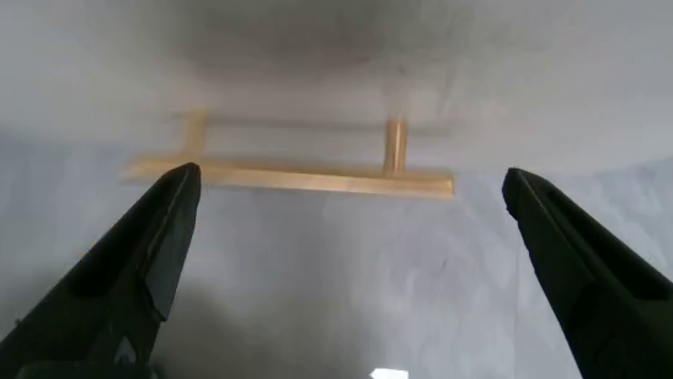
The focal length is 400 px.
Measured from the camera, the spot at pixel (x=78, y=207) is 22.7 inches away.
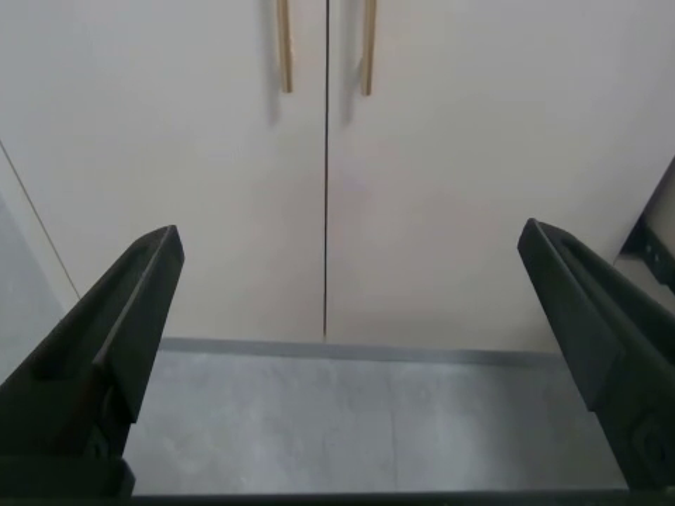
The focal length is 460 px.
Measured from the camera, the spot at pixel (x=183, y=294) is 26.3 inches away.
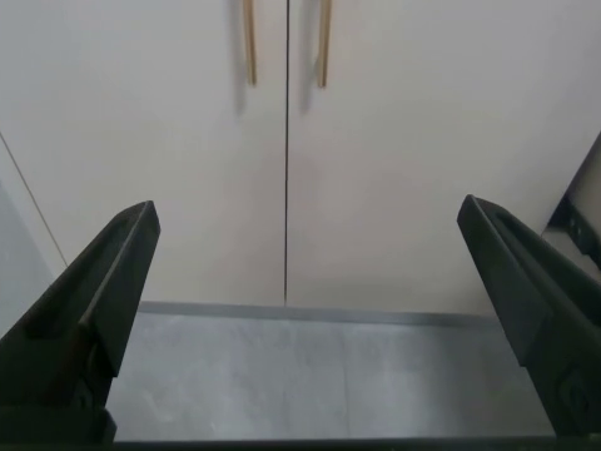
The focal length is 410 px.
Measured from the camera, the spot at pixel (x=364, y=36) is 17.0 inches away.
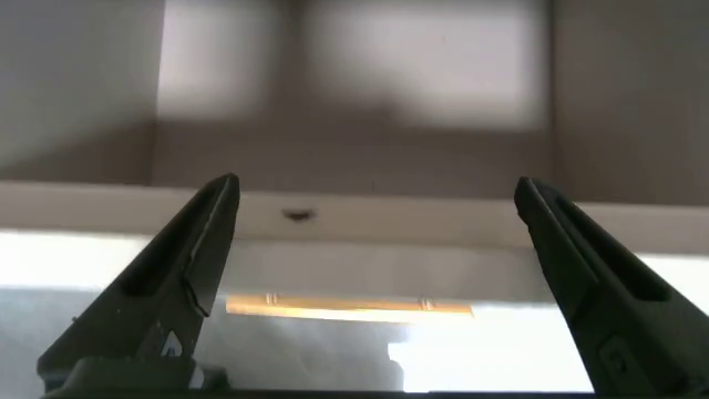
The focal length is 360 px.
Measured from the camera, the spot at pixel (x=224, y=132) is 11.9 inches away.
